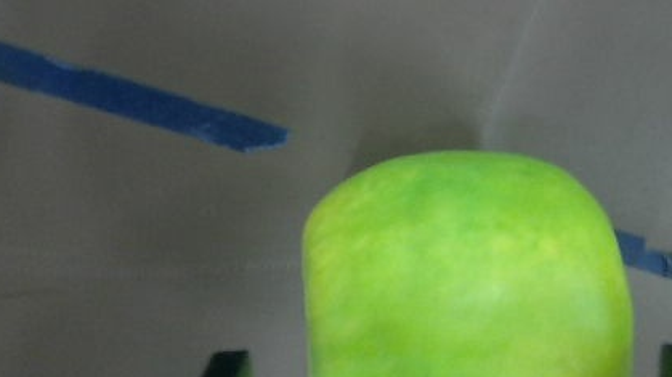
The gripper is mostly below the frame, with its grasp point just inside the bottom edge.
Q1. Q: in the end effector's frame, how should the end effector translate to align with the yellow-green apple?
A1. right by 0.2 centimeters, up by 1.2 centimeters

